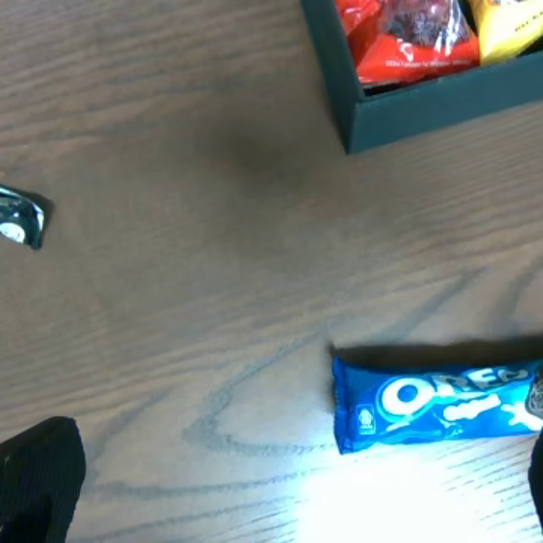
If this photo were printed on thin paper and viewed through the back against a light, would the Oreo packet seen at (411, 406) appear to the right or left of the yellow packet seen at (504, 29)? right
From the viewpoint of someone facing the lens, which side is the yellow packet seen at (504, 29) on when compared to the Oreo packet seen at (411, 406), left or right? left
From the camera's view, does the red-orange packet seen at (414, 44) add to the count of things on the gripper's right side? yes
